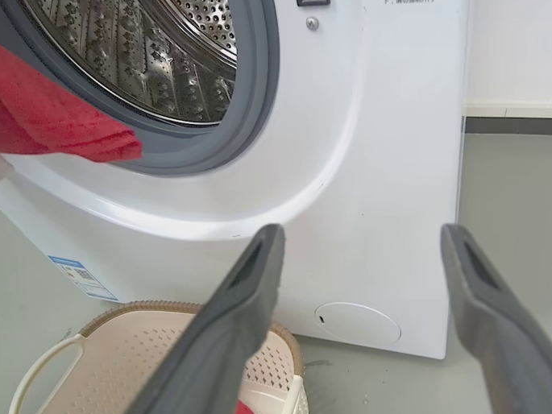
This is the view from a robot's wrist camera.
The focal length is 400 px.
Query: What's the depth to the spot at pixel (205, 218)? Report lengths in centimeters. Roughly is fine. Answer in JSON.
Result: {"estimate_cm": 48}
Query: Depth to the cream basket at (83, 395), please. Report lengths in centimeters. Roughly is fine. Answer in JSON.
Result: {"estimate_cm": 54}
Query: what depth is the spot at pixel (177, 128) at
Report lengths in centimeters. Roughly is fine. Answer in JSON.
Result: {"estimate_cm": 50}
